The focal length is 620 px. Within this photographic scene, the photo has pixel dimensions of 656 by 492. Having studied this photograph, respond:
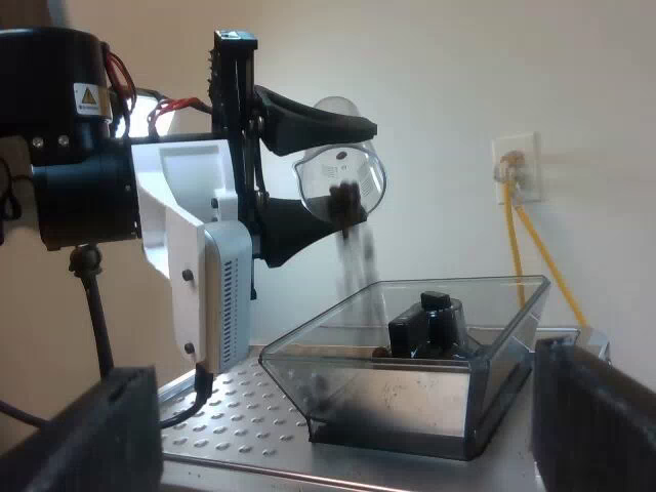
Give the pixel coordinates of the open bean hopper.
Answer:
(410,390)

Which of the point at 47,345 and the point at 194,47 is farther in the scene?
the point at 47,345

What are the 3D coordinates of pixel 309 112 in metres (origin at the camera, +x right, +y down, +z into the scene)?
(-0.016, -0.084, 0.361)

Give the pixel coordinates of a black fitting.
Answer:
(431, 323)

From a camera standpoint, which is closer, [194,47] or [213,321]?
[213,321]

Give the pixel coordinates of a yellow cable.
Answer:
(546, 257)

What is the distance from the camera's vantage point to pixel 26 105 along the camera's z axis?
1.031 feet

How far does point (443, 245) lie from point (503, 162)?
0.619 ft

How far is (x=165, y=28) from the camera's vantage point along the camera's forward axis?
139.4cm

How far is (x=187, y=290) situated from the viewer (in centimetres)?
30.8

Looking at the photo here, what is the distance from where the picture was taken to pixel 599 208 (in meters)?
1.035

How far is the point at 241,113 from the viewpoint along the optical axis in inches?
13.42

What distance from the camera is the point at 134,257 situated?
1566 millimetres

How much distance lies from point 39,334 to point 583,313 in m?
1.479

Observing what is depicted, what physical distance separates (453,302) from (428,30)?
0.833 metres

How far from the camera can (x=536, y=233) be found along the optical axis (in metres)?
1.089

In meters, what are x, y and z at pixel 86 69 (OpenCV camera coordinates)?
(-0.129, -0.097, 0.325)

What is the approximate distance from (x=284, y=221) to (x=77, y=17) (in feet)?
4.657

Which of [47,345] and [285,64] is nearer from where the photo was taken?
[285,64]

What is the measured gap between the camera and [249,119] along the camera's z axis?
0.345 m

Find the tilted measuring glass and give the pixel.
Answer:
(328, 164)

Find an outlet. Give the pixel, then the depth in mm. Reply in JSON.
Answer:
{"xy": [513, 159], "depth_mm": 1077}
